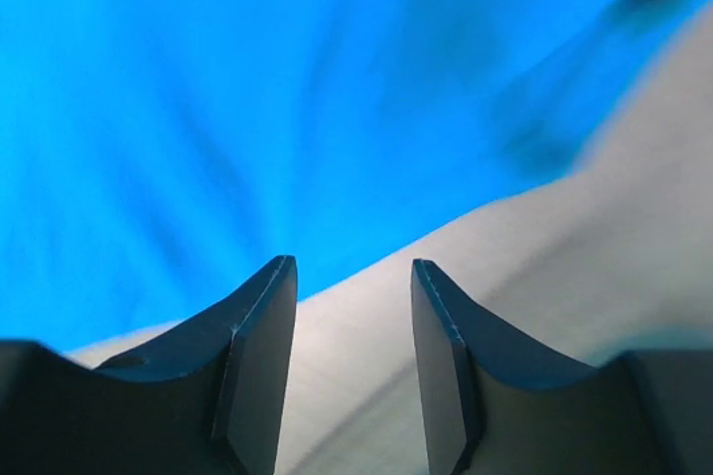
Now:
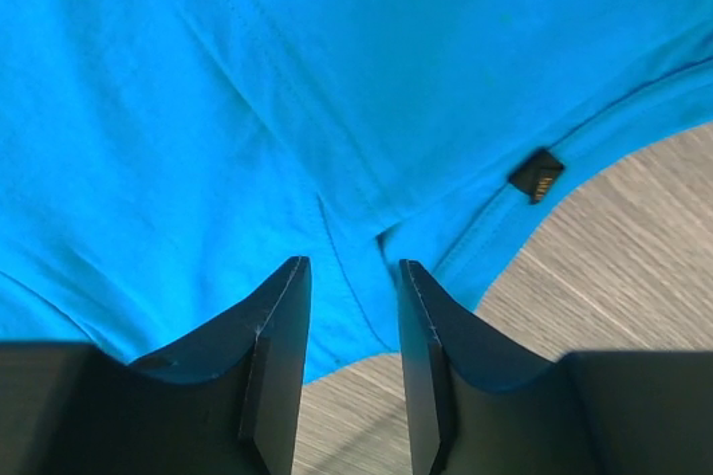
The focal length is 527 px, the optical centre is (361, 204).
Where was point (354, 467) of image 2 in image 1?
hidden
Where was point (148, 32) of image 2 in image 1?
out of view
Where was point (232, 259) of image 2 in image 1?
[338, 85]
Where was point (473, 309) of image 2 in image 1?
[594, 139]
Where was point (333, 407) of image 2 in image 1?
hidden
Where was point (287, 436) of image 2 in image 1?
on the gripper
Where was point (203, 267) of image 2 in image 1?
[309, 96]
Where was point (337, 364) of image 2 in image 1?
[444, 215]
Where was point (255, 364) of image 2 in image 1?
on the gripper
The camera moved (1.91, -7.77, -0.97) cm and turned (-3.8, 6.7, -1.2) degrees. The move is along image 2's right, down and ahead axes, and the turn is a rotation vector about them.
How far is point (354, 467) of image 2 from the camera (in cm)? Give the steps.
Match in image 1: hidden, so can't triangulate
Depth ~ 26.8 cm
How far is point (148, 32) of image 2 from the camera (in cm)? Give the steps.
Match in image 1: out of view, so can't triangulate
Depth ~ 15.6 cm
